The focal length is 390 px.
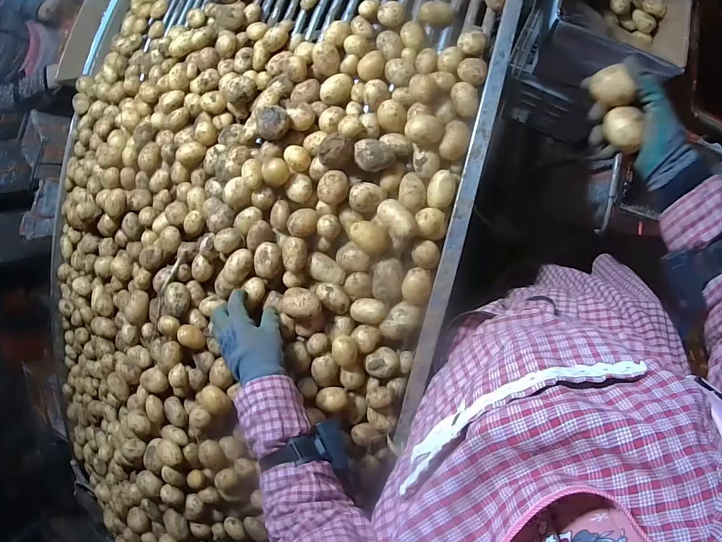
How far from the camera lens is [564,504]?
0.158 meters

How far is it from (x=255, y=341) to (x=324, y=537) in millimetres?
279

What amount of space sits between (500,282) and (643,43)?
113.8cm

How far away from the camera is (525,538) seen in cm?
15.2

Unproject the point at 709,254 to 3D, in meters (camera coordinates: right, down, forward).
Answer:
(0.349, -0.021, 0.272)

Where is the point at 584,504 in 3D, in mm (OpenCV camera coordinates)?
(113, 125, 151)

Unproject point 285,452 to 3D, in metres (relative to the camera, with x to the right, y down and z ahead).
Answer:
(-0.101, 0.222, 0.438)

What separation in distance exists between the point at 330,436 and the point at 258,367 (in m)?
0.133

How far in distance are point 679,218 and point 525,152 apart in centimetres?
115.1

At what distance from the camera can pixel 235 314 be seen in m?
0.547

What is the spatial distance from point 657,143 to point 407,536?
435mm

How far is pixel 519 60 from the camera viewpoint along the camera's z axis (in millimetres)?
790

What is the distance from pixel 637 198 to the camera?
57.7 centimetres

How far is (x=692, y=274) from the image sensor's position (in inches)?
11.31

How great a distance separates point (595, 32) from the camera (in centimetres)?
50.5

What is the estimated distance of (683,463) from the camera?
0.117 metres

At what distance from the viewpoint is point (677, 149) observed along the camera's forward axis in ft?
0.967
